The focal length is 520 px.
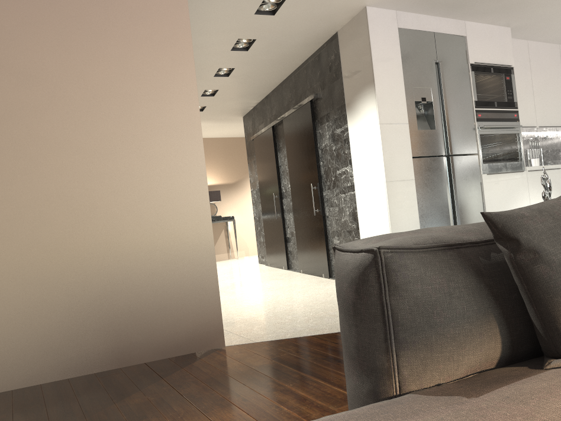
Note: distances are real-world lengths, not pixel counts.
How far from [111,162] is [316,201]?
10.3ft

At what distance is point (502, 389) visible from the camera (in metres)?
0.88

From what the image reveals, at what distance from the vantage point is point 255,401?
2.22m

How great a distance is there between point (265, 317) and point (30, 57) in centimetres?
231

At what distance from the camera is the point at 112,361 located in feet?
10.2

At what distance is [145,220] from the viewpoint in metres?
3.19

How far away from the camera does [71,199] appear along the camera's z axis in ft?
10.1

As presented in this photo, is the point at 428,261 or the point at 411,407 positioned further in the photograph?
the point at 428,261

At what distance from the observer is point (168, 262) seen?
322 centimetres

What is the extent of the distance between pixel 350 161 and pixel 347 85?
0.73 meters

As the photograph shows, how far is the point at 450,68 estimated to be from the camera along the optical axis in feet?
16.0

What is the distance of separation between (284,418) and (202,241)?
1.50 m

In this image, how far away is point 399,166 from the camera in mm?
4527

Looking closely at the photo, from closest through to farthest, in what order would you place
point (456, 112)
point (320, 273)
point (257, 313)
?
point (257, 313) → point (456, 112) → point (320, 273)

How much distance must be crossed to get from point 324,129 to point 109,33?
2852mm

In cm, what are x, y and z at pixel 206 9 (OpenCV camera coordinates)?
(-59, -164, 433)

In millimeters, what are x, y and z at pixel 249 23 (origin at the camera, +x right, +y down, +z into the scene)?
(-270, -1668, 4697)

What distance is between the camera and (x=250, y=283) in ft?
20.6

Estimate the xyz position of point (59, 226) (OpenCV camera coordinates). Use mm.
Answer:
(-1216, 88, 3061)

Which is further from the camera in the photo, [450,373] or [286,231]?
[286,231]

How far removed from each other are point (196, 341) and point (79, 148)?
131 centimetres

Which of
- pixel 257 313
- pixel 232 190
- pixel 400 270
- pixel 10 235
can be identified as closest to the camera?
pixel 400 270

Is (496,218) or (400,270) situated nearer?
(496,218)
